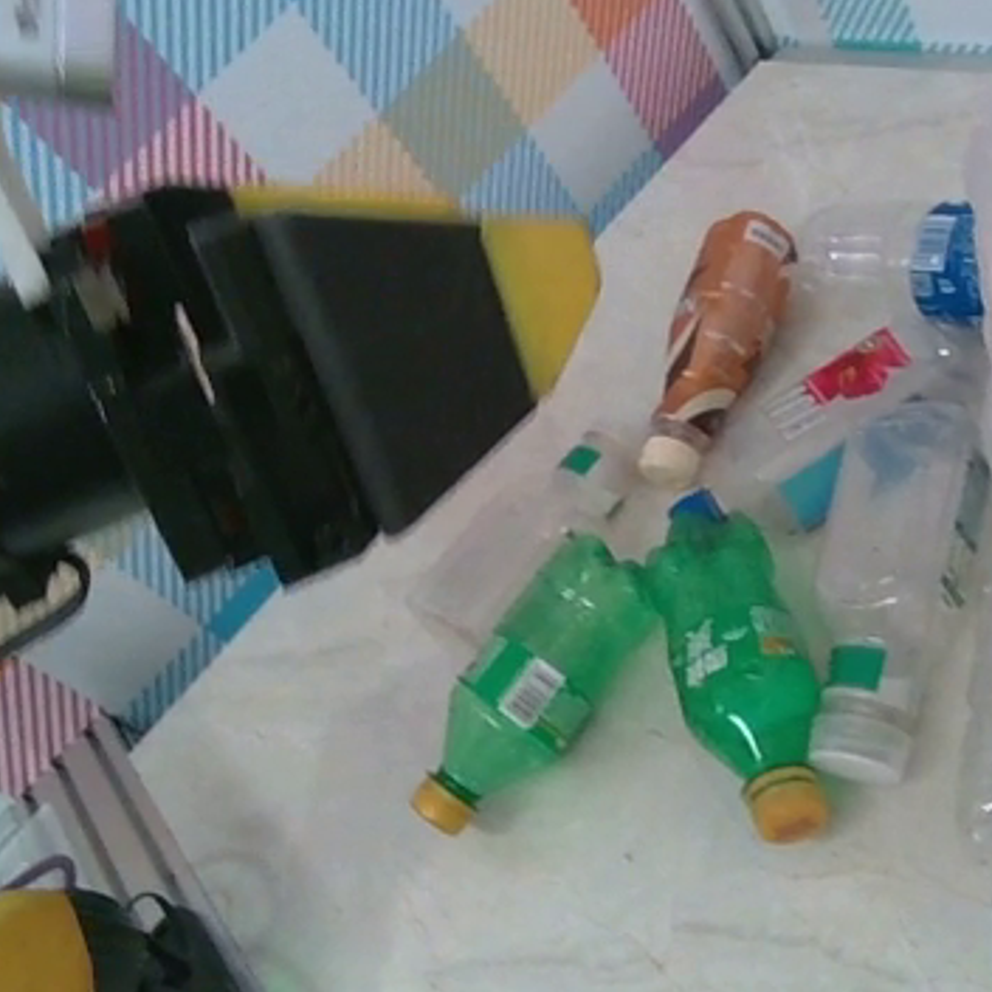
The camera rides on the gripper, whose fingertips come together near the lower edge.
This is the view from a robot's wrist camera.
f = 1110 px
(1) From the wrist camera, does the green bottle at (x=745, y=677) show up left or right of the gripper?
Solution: Right.
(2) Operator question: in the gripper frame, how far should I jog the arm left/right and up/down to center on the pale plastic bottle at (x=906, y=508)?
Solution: Right: 12.1 cm / down: 13.0 cm.
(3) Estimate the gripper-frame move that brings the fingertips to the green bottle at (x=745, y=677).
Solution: Right: 5.2 cm / down: 19.1 cm / forward: 32.4 cm.
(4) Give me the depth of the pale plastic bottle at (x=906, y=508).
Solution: 47.5 cm.
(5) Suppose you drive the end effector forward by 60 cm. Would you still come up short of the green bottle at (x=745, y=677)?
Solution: No.
